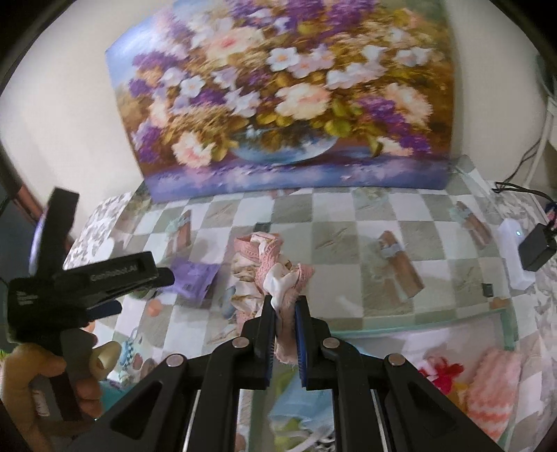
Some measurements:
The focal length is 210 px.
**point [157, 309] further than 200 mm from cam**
yes

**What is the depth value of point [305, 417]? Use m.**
0.116 m

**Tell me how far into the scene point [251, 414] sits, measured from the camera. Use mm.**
162 mm

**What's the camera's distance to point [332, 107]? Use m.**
0.254 m

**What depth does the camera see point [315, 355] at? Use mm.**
70 mm

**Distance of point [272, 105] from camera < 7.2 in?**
no

